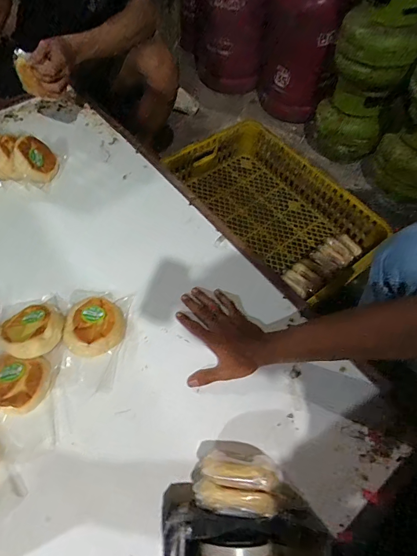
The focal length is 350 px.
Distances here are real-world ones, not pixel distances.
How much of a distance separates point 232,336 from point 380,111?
3.423 feet

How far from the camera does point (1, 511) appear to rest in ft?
1.578

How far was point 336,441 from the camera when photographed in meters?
0.550

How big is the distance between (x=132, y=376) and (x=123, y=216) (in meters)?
0.355

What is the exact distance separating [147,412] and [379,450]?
369 millimetres

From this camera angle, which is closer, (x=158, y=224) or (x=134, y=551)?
(x=134, y=551)

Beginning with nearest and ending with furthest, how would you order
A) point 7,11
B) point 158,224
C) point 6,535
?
point 6,535
point 158,224
point 7,11

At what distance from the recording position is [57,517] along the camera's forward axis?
0.483m

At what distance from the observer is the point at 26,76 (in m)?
0.740

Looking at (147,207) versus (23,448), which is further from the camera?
(147,207)

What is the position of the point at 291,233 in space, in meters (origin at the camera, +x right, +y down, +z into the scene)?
(0.261, -0.139, 1.097)

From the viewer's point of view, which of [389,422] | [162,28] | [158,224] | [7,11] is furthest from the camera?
[162,28]

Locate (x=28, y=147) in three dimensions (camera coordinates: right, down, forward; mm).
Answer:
(-385, -280, 747)

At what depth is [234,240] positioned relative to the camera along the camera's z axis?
1.068 m

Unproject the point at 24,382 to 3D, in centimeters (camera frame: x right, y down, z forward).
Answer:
(-28.4, 16.2, 53.8)

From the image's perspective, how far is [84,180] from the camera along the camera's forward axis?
77.3 centimetres

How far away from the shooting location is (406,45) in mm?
1057

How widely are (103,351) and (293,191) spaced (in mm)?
849

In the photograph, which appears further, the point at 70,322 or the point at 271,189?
the point at 271,189

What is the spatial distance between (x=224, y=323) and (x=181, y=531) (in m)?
0.303

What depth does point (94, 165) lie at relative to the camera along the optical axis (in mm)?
797

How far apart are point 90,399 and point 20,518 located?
6.77 inches

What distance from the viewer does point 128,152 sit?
0.842m
